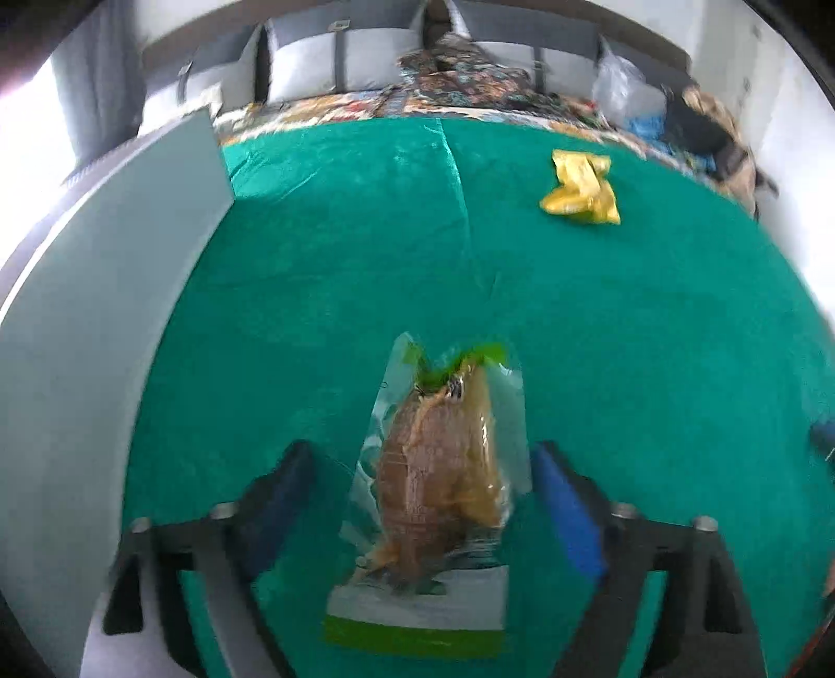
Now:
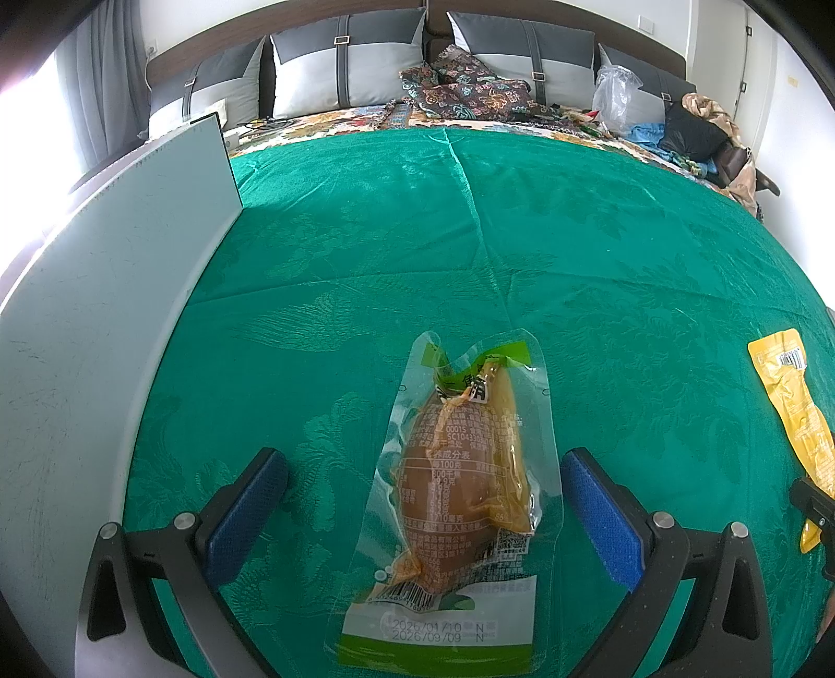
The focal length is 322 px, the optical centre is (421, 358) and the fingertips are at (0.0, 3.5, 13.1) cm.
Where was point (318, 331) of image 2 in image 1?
[305, 325]
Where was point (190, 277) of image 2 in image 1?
[183, 269]
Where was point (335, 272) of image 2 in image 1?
[323, 266]
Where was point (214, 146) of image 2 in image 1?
[205, 142]
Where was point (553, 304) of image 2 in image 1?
[537, 302]
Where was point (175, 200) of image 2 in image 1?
[166, 195]
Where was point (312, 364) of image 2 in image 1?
[299, 358]
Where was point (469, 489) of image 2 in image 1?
[442, 484]
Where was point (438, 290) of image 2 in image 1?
[423, 286]
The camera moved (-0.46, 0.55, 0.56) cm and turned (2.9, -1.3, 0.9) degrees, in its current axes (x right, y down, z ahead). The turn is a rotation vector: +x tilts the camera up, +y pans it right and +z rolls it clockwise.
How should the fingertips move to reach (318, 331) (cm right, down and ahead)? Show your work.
In image 1: (305, 325)
Lens distortion: small
Corrected for the turn = (305, 325) rotated by (-2.9, 1.3, -0.9) degrees = (313, 343)
Shift in y = 343 − 331 = 12 px
Pixels from centre = 343 − 358 = -15 px
Depth = (focal length × move down − pixels from centre × move ahead) / shift = (322 × 0.55 − (-15) × 0.56) / 12 = (177.1 − (-8.4)) / 12 = 185.5 / 12 = 15.5 cm
Right of the camera ≈ -5.1 cm
Down from the camera ≈ -1.4 cm
From the fingertips = (right, down, depth) − fingertips = (-5.1, -1.4, 15.5) − (0.0, 3.5, 13.1) = (-5.1, -4.9, 2.4) cm
Between the fingers? no
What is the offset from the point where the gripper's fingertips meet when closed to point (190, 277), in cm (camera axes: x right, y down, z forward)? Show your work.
In image 1: (183, 269)
Lens distortion: too large to triangulate
Estimated depth ≈ 16.9 cm
Right of the camera ≈ -15.4 cm
Down from the camera ≈ -5.5 cm
From the fingertips = (right, down, depth) − fingertips = (-15.4, -5.5, 16.9) − (0.0, 3.5, 13.1) = (-15.4, -9.0, 3.8) cm
Between the fingers? no
